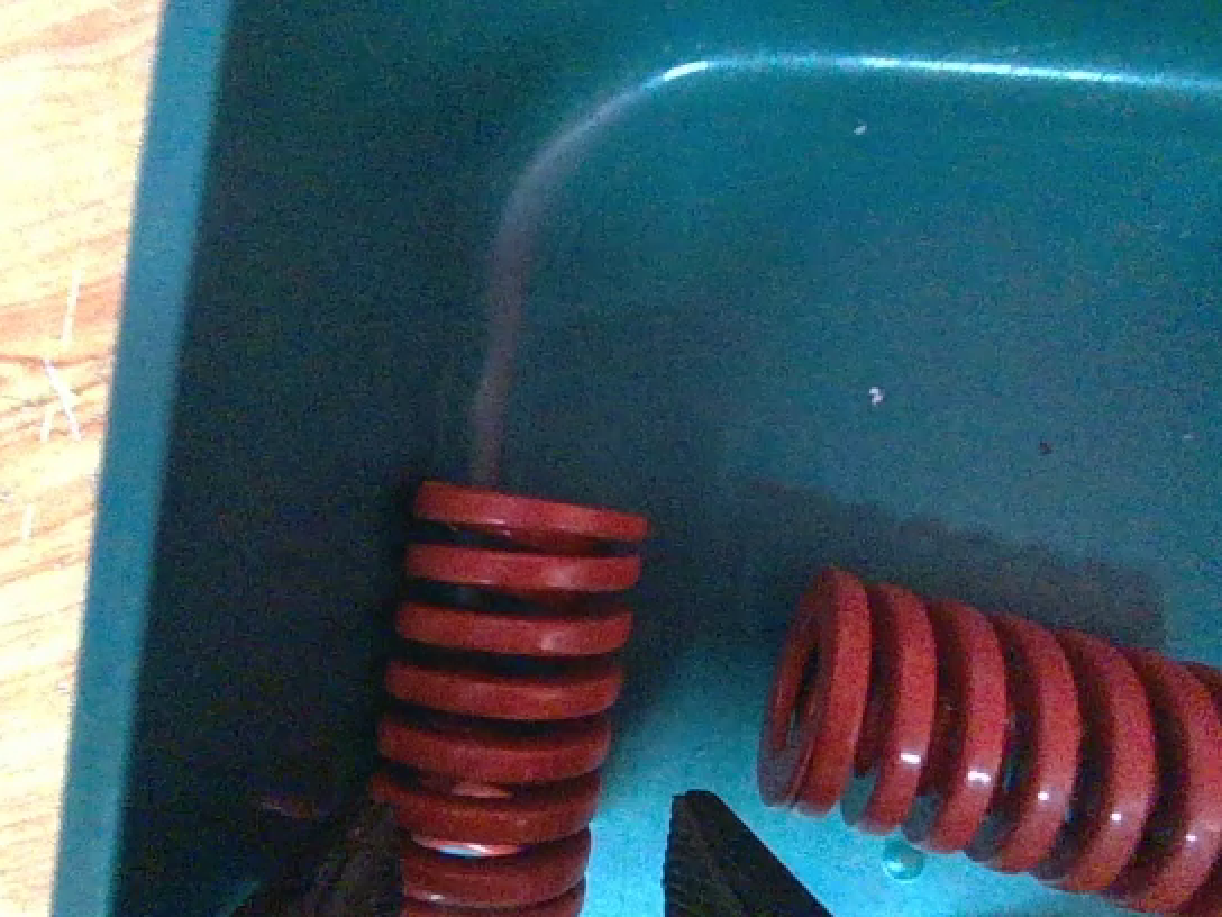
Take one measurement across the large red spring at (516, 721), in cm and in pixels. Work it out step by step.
Physical size ≈ 2.7 cm
Edge pixels: (393, 701), (610, 737)
Apparent size = √((610 − 393)² + (737 − 701)²) = 220 px
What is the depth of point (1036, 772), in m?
0.090
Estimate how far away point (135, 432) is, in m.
0.065
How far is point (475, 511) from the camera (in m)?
0.099
